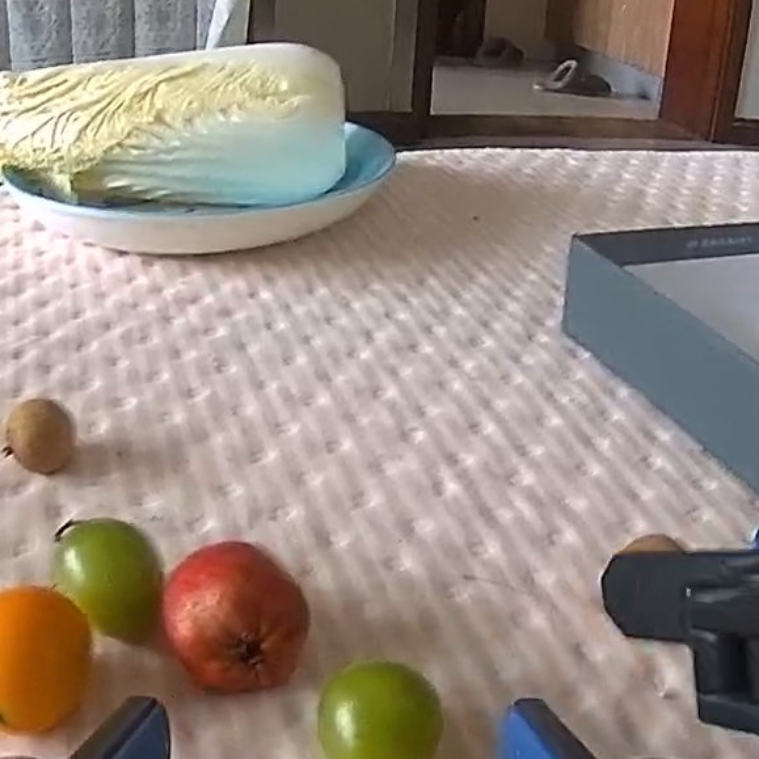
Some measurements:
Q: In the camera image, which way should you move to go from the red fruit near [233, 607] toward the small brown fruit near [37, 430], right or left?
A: left
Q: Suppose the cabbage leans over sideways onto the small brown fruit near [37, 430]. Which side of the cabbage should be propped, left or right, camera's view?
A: left
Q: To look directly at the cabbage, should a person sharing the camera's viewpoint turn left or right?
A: left
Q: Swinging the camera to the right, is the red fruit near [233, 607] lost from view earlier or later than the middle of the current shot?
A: earlier
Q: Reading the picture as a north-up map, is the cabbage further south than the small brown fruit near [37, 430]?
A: no
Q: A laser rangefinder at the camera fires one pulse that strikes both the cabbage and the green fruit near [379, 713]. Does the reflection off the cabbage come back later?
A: yes
